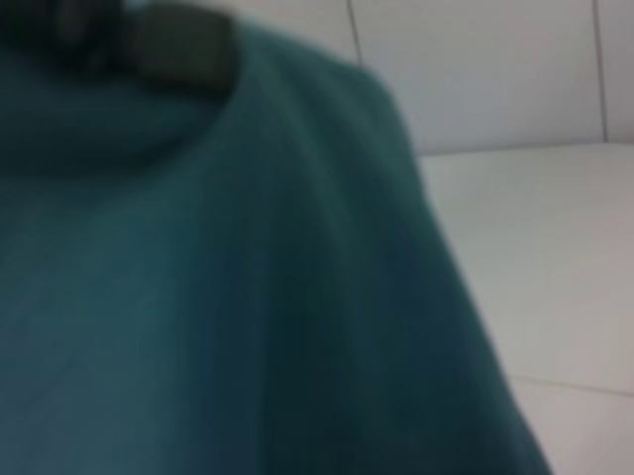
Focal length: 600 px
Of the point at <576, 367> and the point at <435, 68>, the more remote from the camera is the point at <435, 68>.
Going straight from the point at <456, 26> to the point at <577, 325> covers 652 mm.
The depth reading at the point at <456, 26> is 957 mm.
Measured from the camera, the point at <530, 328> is 454 mm away.
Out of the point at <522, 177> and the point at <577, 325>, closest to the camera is the point at <577, 325>.
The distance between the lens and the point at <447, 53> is 982 mm.
